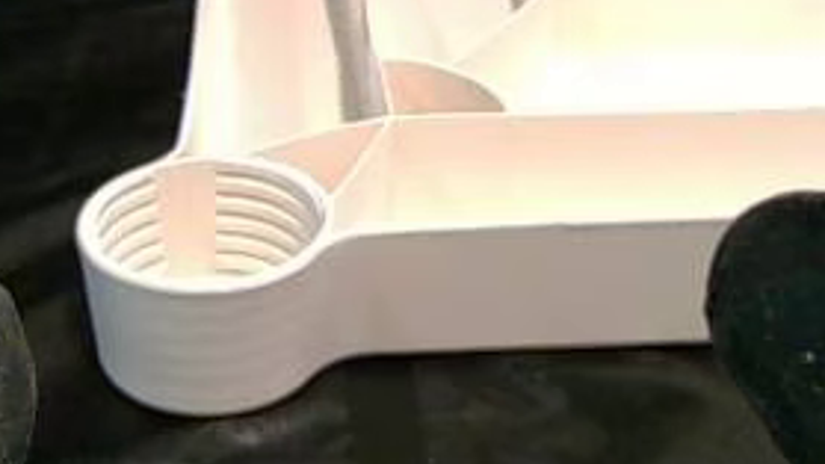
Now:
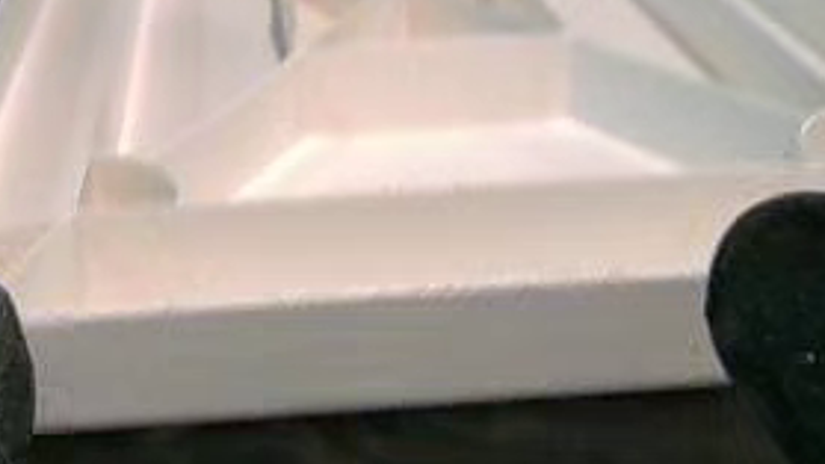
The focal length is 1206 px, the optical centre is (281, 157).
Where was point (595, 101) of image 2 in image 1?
out of view
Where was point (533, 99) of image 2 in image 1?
[822, 23]
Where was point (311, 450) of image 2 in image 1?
[705, 383]
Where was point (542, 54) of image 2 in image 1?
out of view
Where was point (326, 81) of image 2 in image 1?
out of view
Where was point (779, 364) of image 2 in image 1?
on the gripper
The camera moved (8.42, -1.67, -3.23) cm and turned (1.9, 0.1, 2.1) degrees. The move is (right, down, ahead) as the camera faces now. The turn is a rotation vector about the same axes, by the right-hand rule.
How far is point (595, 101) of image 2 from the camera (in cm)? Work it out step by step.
Match in image 1: out of view, so can't triangulate
Estimated depth ≈ 41.1 cm
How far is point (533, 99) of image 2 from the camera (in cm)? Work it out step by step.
Match in image 1: (822, 23)
Lens distortion: small
Corrected for the turn = (822, 23) rotated by (-1.9, -0.1, -2.1) degrees = (813, 44)
Parallax in x = 813 - 533 = 280 px
Pixels from centre = 813 - 281 = 532 px
Depth = (focal length × move right - pixels from centre × move ahead) / parallax = (1206 × 8.42 - 532 × (-3.23)) / 280 = (10154.52 - (-1718.36)) / 280 = 11872.88 / 280 = 42.4 cm
